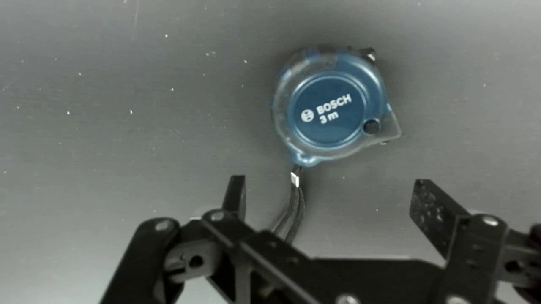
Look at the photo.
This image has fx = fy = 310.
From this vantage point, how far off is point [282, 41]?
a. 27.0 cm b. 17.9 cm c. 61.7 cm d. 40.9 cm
b. 17.9 cm
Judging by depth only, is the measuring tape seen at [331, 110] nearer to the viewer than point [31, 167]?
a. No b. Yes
b. Yes
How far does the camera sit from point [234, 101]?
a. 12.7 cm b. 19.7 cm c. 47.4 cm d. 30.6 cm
b. 19.7 cm
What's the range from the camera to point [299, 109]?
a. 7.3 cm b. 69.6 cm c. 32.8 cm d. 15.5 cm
d. 15.5 cm
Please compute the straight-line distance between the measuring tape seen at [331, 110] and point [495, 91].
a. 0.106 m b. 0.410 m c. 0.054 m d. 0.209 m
a. 0.106 m
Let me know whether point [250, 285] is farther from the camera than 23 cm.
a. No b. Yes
a. No
